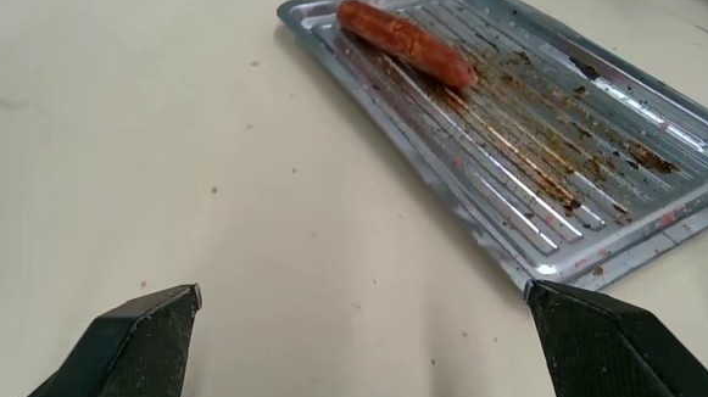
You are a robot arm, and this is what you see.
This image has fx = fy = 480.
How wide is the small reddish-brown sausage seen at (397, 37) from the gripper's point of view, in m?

0.018 m or so.

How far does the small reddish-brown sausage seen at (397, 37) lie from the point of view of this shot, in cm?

25.4 cm.

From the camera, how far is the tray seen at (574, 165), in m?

Approximately 0.221 m.

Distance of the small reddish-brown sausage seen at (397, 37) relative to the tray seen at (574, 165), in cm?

11.3 cm or so.

